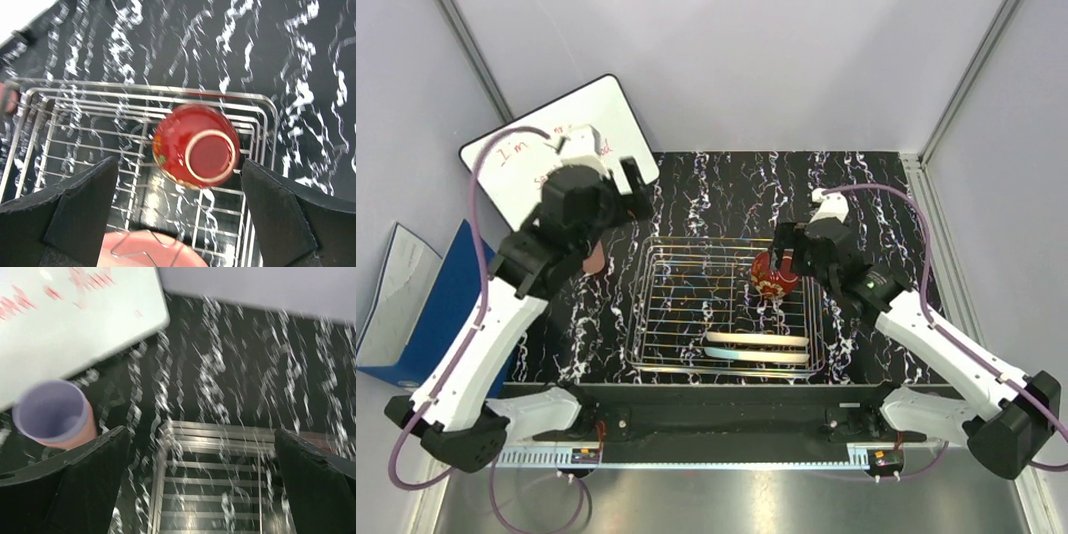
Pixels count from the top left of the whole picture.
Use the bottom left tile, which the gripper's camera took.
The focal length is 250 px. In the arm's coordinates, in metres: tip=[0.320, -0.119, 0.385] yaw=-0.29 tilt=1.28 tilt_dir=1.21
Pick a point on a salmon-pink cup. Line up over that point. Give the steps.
Salmon-pink cup: pixel (87, 431)
Going straight down, the gripper lands at: (159, 486)
Gap right in the image ≈ -0.123 m
Gap up in the image ≈ 0.065 m
Image right, in the arm's axes = (cos(yaw), sin(yaw)) = (cos(-0.29), sin(-0.29)) = (0.958, -0.286)
Image up, in the arm's axes = (-sin(yaw), cos(yaw)) = (0.286, 0.958)
Move = gap right × image right + gap up × image up = -0.123 × (0.958, -0.286) + 0.065 × (0.286, 0.958) = (-0.099, 0.097) m
Target = tip + move = (0.320, -0.119) + (-0.099, 0.097) = (0.221, -0.022) m
Distance to move = √((-0.099)² + 0.097²) = 0.139 m
Lined up already (within 0.02 m)? 0.139 ≥ 0.02, so no
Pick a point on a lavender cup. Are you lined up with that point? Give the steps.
Lavender cup: pixel (49, 411)
Going straight down, the gripper lands at: (159, 486)
Gap right in the image ≈ -0.185 m
Gap up in the image ≈ 0.094 m
Image right, in the arm's axes = (cos(yaw), sin(yaw)) = (cos(-0.29), sin(-0.29)) = (0.958, -0.286)
Image up, in the arm's axes = (-sin(yaw), cos(yaw)) = (0.286, 0.958)
Move = gap right × image right + gap up × image up = -0.185 × (0.958, -0.286) + 0.094 × (0.286, 0.958) = (-0.150, 0.143) m
Target = tip + move = (0.320, -0.119) + (-0.150, 0.143) = (0.170, 0.024) m
Distance to move = √((-0.150)² + 0.143²) = 0.207 m
Lined up (within 0.02 m)? 0.207 ≥ 0.02, so no
